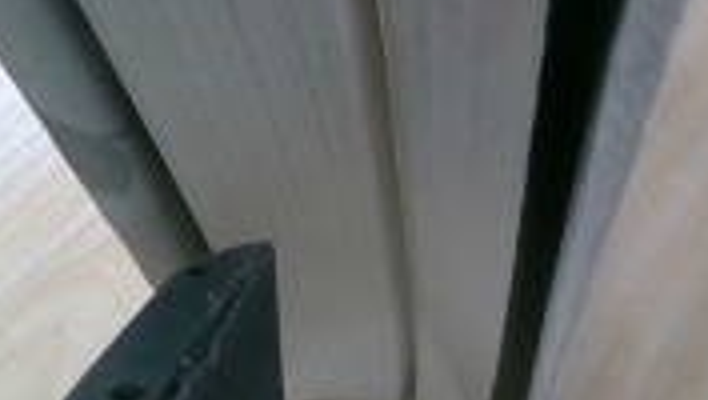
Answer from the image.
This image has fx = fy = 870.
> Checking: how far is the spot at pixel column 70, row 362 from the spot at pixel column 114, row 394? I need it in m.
0.134 metres.
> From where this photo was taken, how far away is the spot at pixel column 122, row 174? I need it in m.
0.119 metres.
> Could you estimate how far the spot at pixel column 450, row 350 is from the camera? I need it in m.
0.150 metres.
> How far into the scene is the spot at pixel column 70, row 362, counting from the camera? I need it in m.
0.201 metres.
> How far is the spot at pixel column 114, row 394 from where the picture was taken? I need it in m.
0.076 metres.
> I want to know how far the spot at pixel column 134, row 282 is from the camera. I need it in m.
0.210 metres.
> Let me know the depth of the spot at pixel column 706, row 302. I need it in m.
0.188 metres.
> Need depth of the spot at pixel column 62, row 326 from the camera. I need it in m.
0.206 metres.
